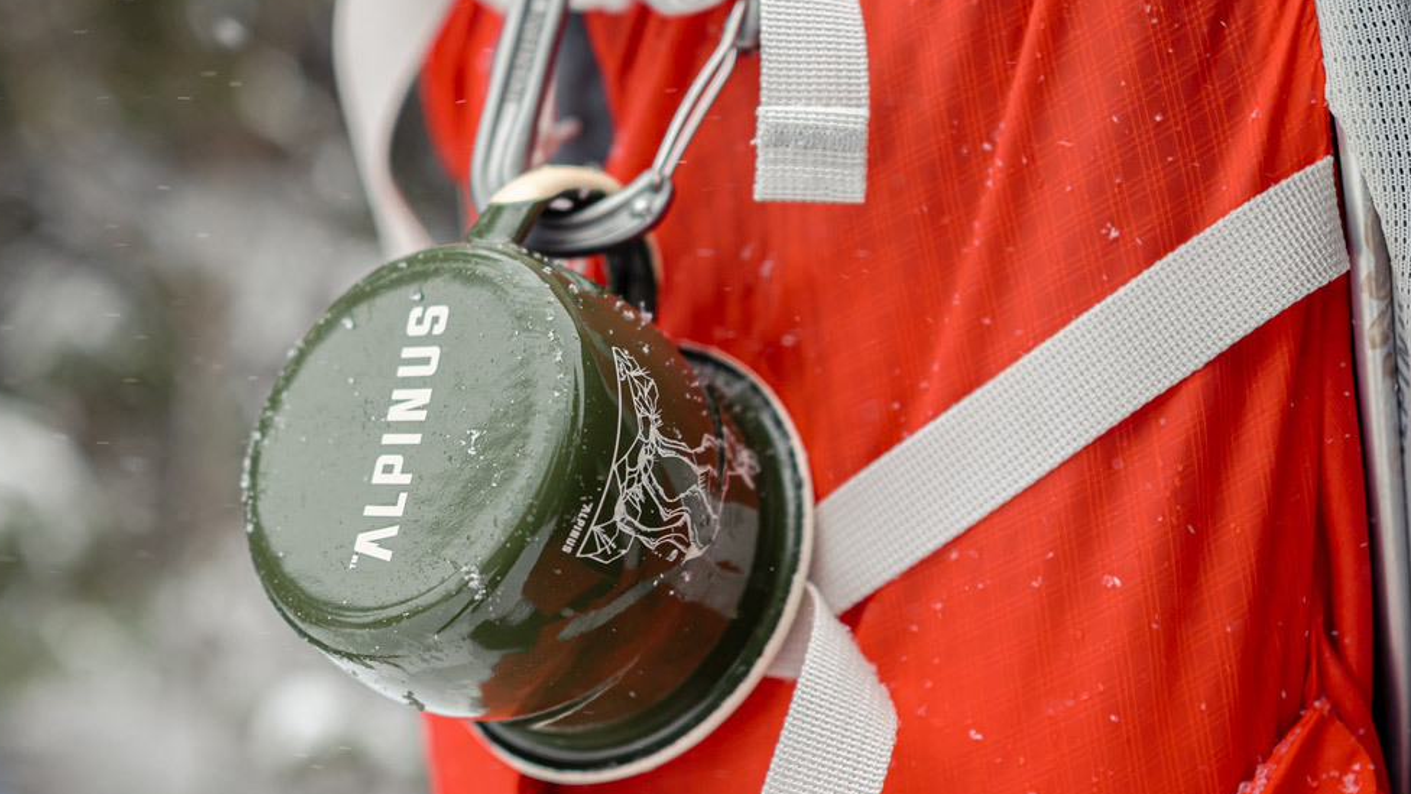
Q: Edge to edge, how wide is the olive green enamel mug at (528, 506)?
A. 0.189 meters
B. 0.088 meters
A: B. 0.088 meters
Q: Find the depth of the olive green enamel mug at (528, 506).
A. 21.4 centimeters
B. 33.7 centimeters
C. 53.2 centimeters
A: A. 21.4 centimeters
